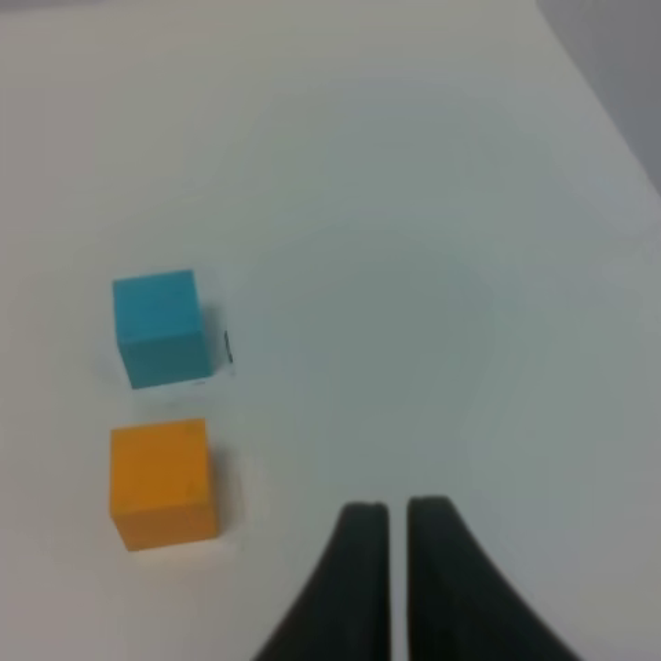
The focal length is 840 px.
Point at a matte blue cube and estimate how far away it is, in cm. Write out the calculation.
Location: (159, 320)
Edge pixels: (151, 275), (169, 381)
Span in the image = √((169 − 151)² + (381 − 275)²) = 108 px
Actual span ≈ 5.4 cm
Distance from the camera = focal length × actual span / span in the image = 840 × 5.4 / 108 = 42.0 cm
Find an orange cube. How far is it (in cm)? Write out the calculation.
Location: (161, 496)
Edge pixels: (152, 424), (168, 544)
Span in the image = √((168 − 152)² + (544 − 424)²) = 121 px
Actual span ≈ 5.3 cm
Distance from the camera = focal length × actual span / span in the image = 840 × 5.3 / 121 = 36.8 cm
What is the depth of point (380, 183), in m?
0.54
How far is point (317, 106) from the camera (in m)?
0.58
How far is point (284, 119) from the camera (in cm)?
57.5
